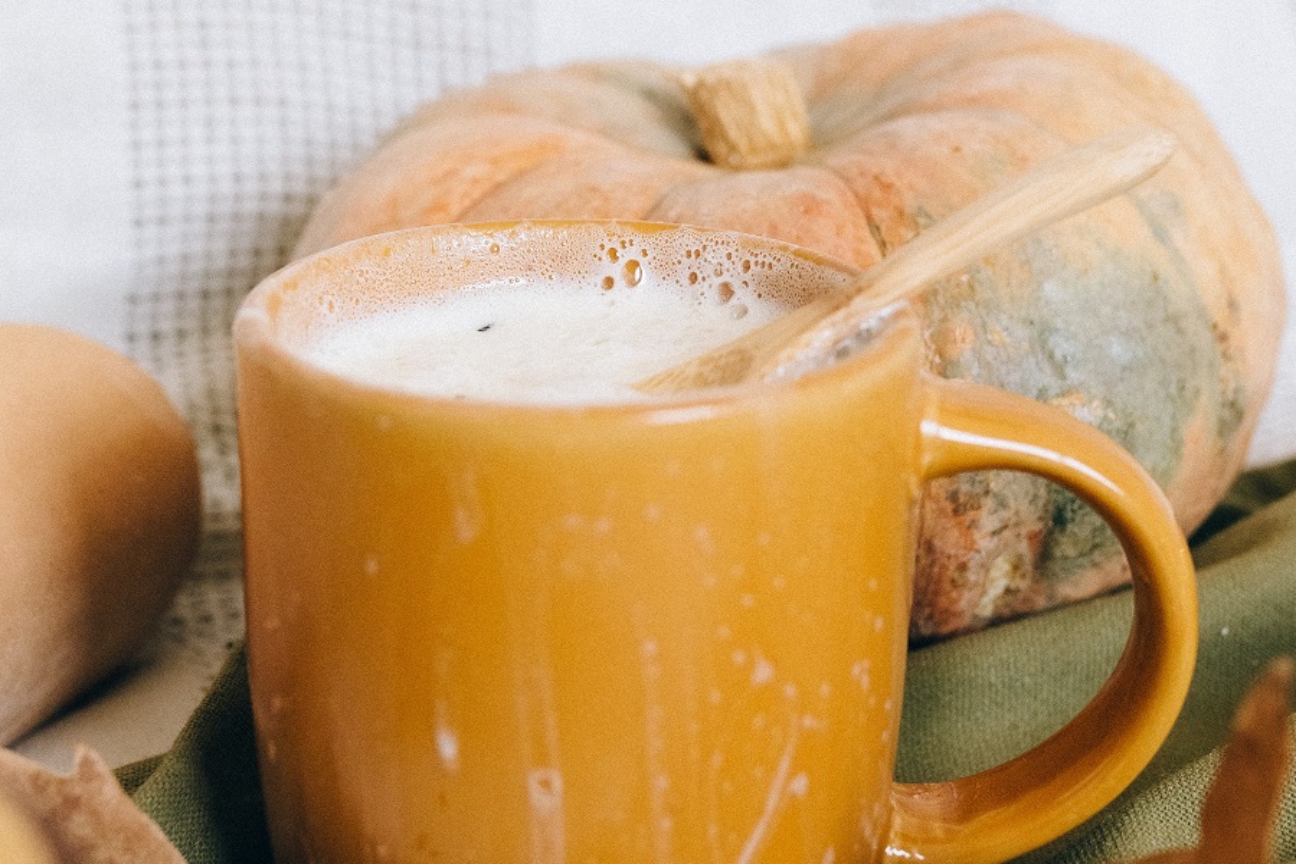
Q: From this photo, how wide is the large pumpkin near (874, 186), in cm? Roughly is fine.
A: Close to 16 centimetres.
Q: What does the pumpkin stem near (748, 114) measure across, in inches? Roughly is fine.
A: Something like 1 inch.
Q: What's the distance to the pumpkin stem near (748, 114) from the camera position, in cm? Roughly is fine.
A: I'd say 40 centimetres.
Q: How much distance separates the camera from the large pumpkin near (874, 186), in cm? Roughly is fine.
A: 36 centimetres or so.
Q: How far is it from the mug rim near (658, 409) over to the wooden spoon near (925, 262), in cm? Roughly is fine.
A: That's roughly 5 centimetres.
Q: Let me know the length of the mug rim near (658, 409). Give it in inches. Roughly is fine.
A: Roughly 3 inches at its longest.
